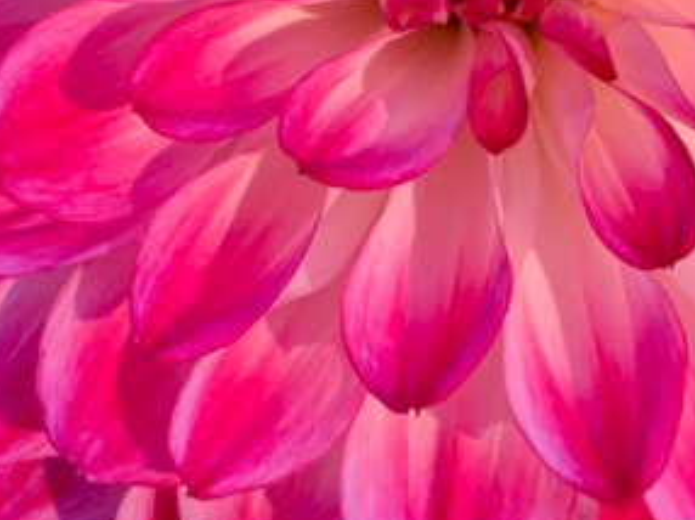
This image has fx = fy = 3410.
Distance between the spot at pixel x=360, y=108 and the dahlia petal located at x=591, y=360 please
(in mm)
43 millimetres
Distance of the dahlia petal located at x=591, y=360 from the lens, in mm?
426 millimetres
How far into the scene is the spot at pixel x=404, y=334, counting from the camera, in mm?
420 millimetres
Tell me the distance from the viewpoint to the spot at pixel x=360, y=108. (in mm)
425 millimetres
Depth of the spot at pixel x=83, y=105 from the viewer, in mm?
428 millimetres
